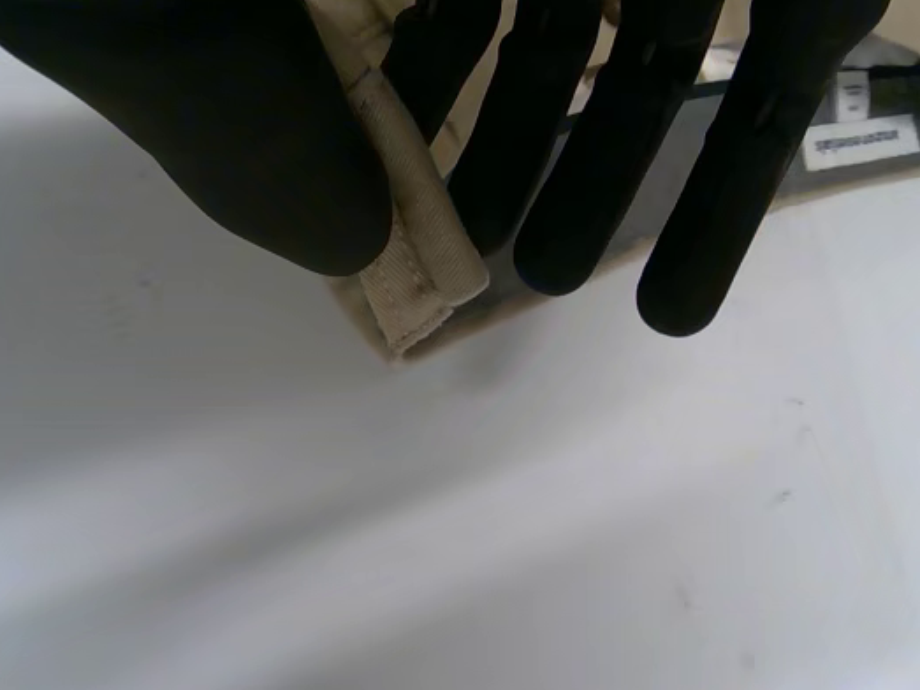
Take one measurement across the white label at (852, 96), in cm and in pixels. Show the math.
Physical size: about 2.1 cm
Edge pixels: (852, 71), (852, 120)
Size in the image = 120 - 71 = 49 px
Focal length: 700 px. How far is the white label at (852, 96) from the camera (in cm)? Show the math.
Depth = focal length * physical size / size in the image = 700 * 2.1 / 49 = 30.0 cm
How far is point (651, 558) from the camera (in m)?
0.217
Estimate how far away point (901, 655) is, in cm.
26.0
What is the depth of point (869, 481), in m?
0.263
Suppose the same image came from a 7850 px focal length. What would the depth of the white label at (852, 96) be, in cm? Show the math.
Depth = focal length * physical size / size in the image = 7850 * 2.1 / 49 = 336.4 cm
